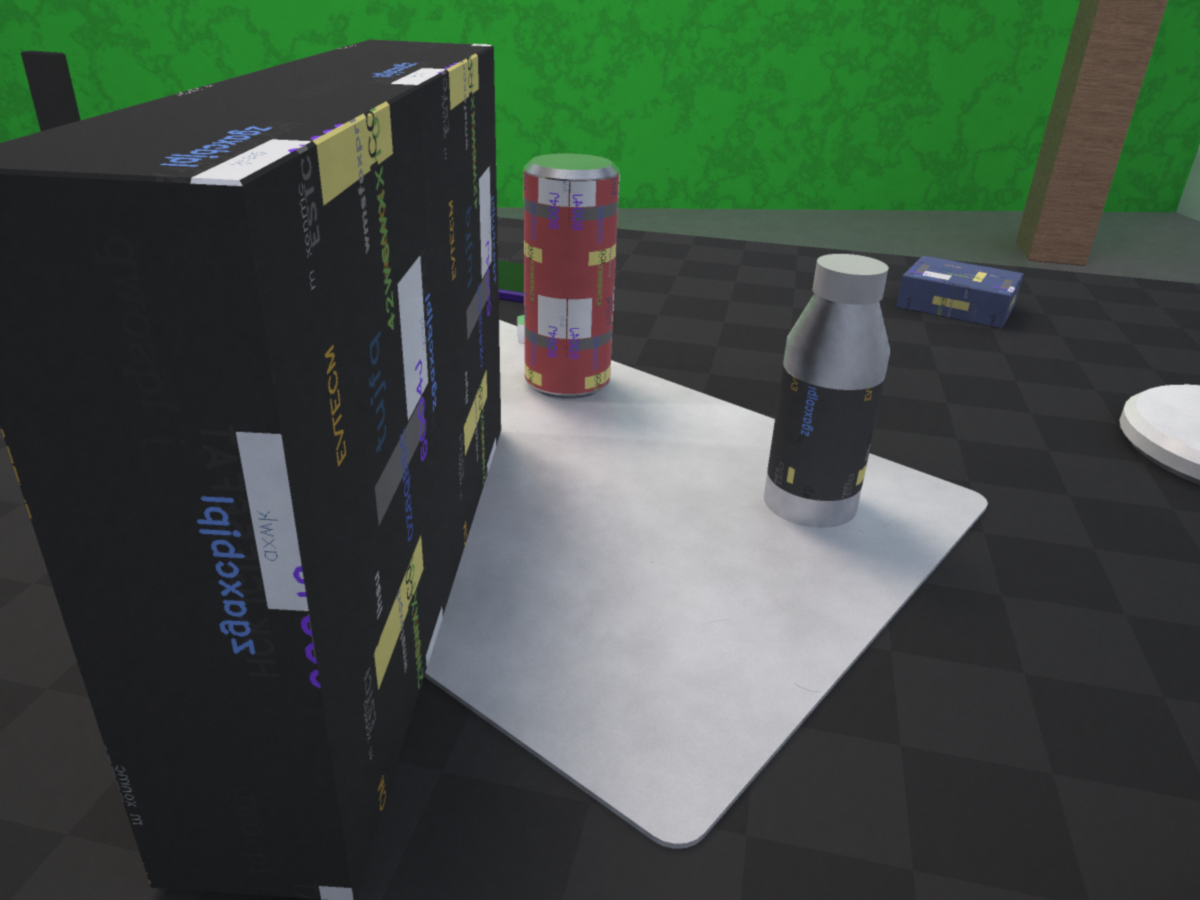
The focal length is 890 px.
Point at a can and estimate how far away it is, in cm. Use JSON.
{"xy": [569, 272], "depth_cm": 49.2}
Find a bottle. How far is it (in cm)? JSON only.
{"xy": [829, 395], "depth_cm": 38.8}
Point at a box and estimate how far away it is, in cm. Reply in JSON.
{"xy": [960, 291], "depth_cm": 67.8}
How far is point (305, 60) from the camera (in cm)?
31.6
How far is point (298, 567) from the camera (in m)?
0.191
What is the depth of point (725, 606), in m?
0.367
